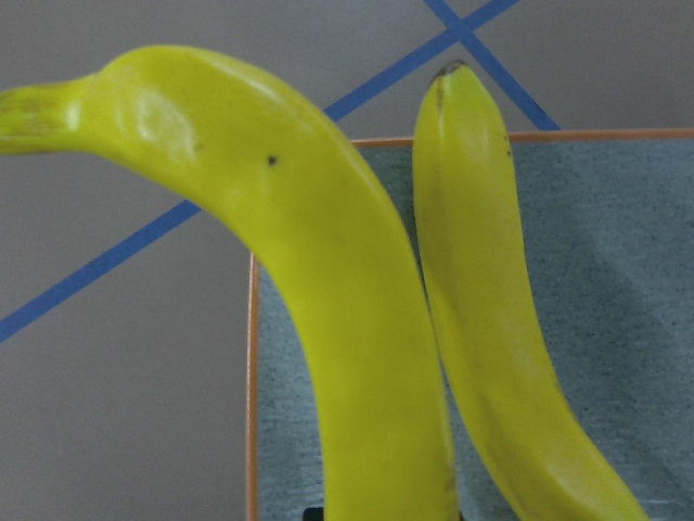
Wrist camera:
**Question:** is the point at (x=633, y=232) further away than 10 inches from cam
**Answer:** no

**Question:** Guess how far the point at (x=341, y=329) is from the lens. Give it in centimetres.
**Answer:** 12.3 centimetres

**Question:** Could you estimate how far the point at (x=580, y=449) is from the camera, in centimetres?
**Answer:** 17.8 centimetres

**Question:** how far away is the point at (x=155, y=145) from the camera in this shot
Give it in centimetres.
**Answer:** 13.3 centimetres

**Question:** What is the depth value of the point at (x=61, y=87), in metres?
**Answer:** 0.161 metres

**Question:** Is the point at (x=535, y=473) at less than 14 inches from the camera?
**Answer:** yes

